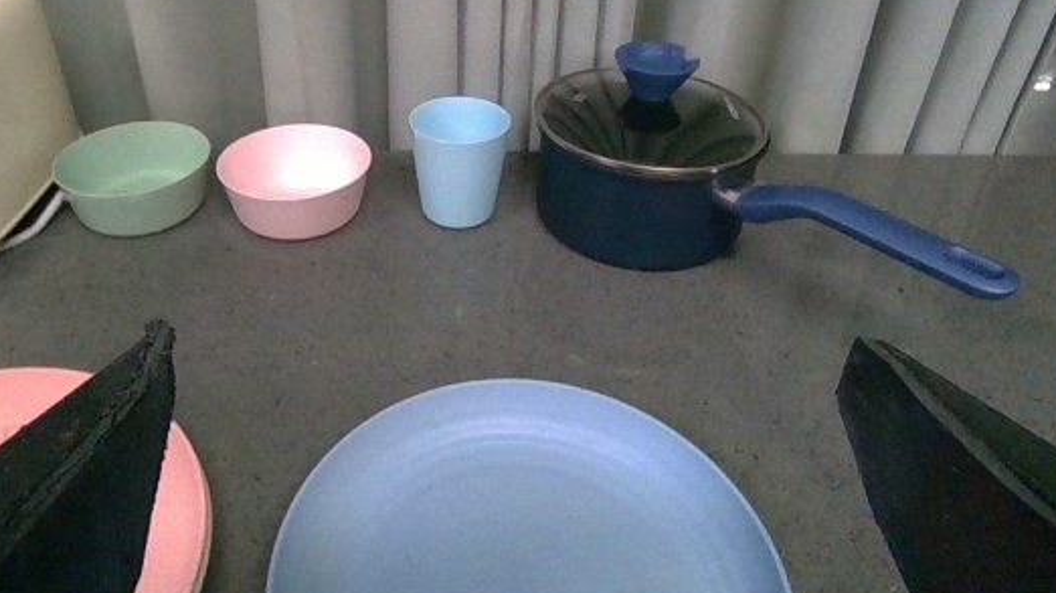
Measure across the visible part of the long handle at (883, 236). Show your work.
True size ≈ 17.7 cm
Edges: (723, 184), (1019, 281)
Size in the image = √((1019 − 723)² + (281 − 184)²) = 311 px
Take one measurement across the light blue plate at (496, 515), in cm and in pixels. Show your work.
True size ≈ 21.6 cm
Edges: (286, 518), (757, 518)
Size in the image = 757 − 286 = 471 px
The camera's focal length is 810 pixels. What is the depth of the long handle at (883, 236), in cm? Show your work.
Depth = focal length × true size ÷ size in the image = 810 × 17.7 ÷ 311 = 46.1 cm
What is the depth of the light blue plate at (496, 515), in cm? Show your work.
Depth = focal length × true size ÷ size in the image = 810 × 21.6 ÷ 471 = 37.1 cm
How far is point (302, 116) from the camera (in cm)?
70.2
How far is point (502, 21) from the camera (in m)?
0.664
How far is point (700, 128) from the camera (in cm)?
57.8
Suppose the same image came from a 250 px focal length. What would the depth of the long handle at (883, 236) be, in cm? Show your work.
Depth = focal length × true size ÷ size in the image = 250 × 17.7 ÷ 311 = 14.2 cm
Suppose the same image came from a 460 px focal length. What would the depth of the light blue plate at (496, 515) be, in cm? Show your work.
Depth = focal length × true size ÷ size in the image = 460 × 21.6 ÷ 471 = 21.1 cm
